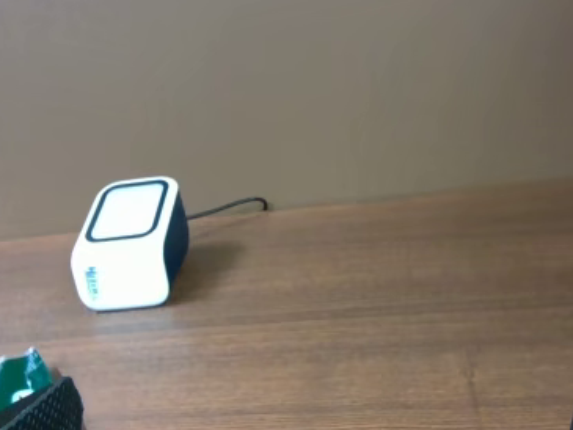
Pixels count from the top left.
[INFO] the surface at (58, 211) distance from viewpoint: 68 centimeters
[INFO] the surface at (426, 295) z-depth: 42 centimeters
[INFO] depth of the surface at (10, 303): 54 centimeters
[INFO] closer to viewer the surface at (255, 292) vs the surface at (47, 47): The surface at (255, 292)
